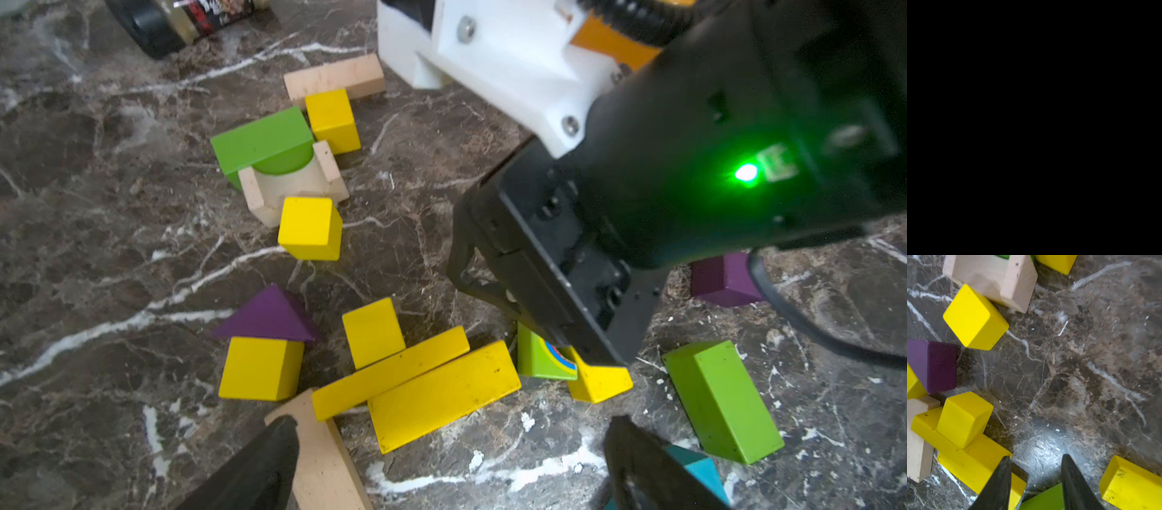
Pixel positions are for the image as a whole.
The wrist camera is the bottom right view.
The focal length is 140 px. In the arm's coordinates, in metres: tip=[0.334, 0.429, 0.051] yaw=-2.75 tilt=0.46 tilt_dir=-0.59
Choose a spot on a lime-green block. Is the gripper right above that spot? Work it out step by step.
Lime-green block: pixel (1044, 498)
Where the gripper would land: (1046, 438)
Error right in the image: about 0.000 m
Error up in the image: about -0.047 m
Image right, in the arm's axes = (cos(yaw), sin(yaw)) = (cos(-2.75), sin(-2.75)) = (-0.924, -0.382)
Image up, in the arm's axes = (-sin(yaw), cos(yaw)) = (0.382, -0.924)
Move = error right * image right + error up * image up = 0.000 * (-0.924, -0.382) + (-0.047) * (0.382, -0.924) = (-0.018, 0.043) m
New position = tip + move = (0.334, 0.429) + (-0.018, 0.043) = (0.316, 0.472) m
Length of the move = sqrt((-0.018)^2 + 0.043^2) = 0.047 m
Lined up (within 0.02 m)? 0.047 >= 0.02, so no
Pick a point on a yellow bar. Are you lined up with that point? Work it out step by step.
Yellow bar: pixel (1141, 487)
Where the gripper would land: (1046, 438)
Error right in the image: about 0.070 m
Error up in the image: about -0.018 m
Image right, in the arm's axes = (cos(yaw), sin(yaw)) = (cos(-2.75), sin(-2.75)) = (-0.924, -0.382)
Image up, in the arm's axes = (-sin(yaw), cos(yaw)) = (0.382, -0.924)
Move = error right * image right + error up * image up = 0.070 * (-0.924, -0.382) + (-0.018) * (0.382, -0.924) = (-0.072, -0.010) m
New position = tip + move = (0.334, 0.429) + (-0.072, -0.010) = (0.262, 0.419) m
Length of the move = sqrt((-0.072)^2 + (-0.010)^2) = 0.073 m
Lined up (within 0.02 m)? 0.073 >= 0.02, so no
